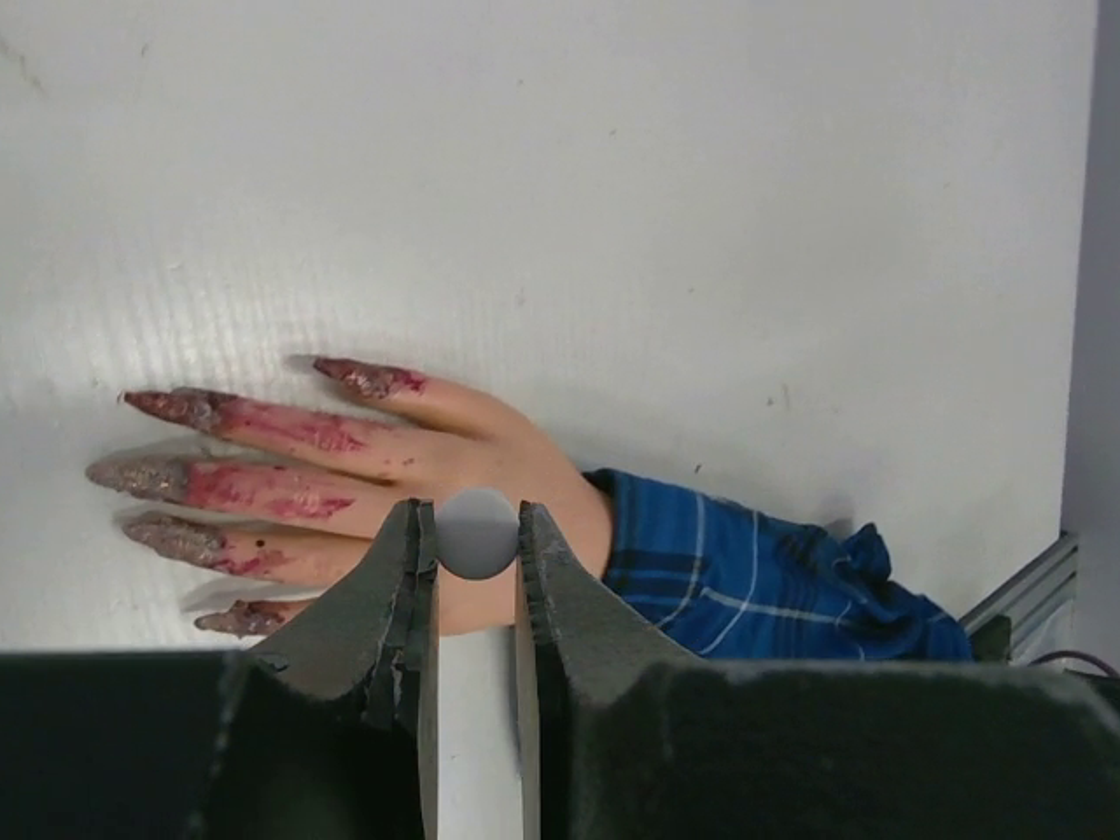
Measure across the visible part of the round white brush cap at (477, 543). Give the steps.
Real size ≈ 1.5 cm
Opposite edges: (473, 491), (481, 579)
Size in pixels = √((481 − 473)² + (579 − 491)²) = 88 px
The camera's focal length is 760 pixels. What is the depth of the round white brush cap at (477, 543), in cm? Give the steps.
Depth = focal length × real size / size in pixels = 760 × 1.5 / 88 = 13.0 cm
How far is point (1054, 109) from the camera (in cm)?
62.1
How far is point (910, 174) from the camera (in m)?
0.487
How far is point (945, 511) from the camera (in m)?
0.582
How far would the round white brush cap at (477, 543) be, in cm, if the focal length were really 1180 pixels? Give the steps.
Depth = focal length × real size / size in pixels = 1180 × 1.5 / 88 = 20.1 cm
